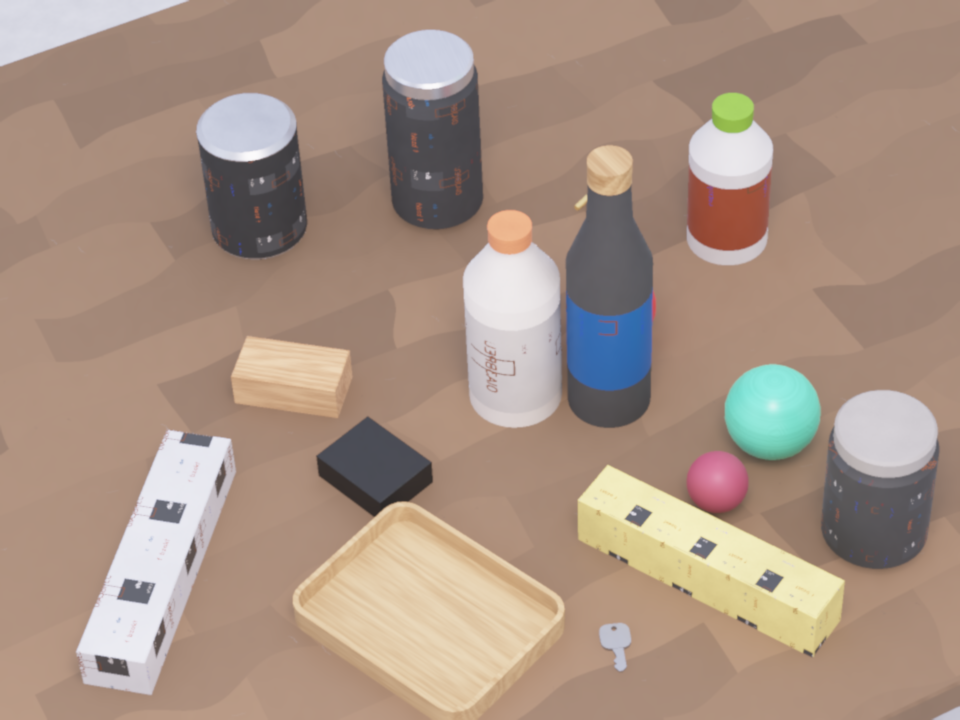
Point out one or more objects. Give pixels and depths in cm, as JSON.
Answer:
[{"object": "bottle", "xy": [609, 300], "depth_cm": 179.9}]

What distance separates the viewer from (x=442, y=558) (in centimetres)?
181.4

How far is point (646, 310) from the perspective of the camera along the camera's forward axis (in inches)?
71.86

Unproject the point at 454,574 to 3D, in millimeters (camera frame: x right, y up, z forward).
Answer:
(-17, -146, 1804)

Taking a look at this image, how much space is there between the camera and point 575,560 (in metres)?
1.813

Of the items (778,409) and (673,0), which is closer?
(778,409)

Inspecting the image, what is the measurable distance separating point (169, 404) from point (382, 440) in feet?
0.559

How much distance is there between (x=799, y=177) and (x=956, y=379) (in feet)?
0.777

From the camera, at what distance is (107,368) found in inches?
76.81

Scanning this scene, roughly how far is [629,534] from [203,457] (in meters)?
0.302

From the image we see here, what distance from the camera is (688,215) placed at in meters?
1.999

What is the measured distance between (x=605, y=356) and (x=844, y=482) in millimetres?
198

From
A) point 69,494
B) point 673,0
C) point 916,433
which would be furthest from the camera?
point 673,0

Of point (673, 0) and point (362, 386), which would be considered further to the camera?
point (673, 0)

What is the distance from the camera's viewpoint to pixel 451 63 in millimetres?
1946

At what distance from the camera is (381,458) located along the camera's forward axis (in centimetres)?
185.1

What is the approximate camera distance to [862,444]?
1.729m

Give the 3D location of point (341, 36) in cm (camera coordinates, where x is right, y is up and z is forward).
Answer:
(-11.5, 26.8, 220.1)
